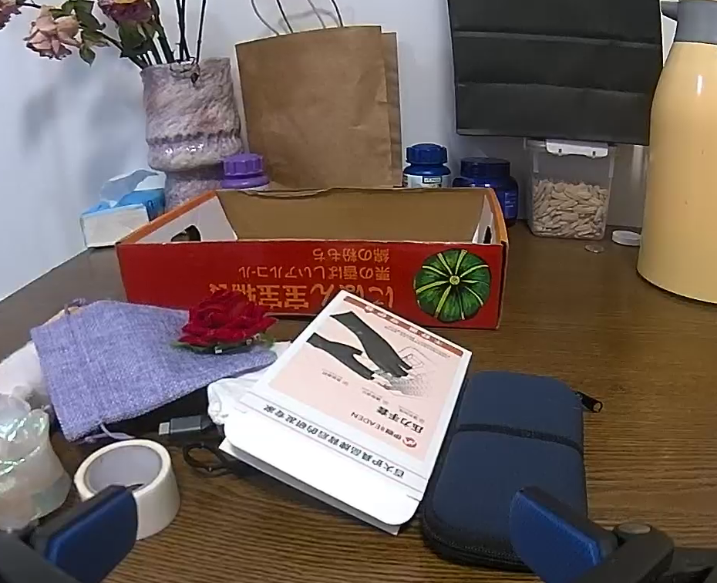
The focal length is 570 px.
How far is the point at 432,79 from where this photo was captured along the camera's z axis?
0.736m

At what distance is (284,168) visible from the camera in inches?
29.41

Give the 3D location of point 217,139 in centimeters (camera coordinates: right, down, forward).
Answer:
(-18.0, -20.2, 71.5)

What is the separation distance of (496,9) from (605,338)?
0.401 m

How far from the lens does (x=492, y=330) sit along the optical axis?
43.7 centimetres

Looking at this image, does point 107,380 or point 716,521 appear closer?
point 716,521

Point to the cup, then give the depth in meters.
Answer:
(8, 467), 0.222 meters

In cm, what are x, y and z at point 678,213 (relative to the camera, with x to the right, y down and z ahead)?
(29.9, -8.0, 47.5)

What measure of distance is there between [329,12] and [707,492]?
0.716m

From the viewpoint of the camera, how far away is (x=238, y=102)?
77.0 centimetres

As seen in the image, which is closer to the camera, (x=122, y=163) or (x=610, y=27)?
(x=610, y=27)

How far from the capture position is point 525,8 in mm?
584

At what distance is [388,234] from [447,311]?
0.230 m

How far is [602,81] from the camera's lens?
58.8 centimetres

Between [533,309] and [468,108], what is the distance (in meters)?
0.278

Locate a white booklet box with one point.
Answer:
(355, 409)

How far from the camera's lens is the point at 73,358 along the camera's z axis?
0.309m

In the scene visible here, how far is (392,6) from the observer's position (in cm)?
70.8

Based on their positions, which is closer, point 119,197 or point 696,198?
point 696,198
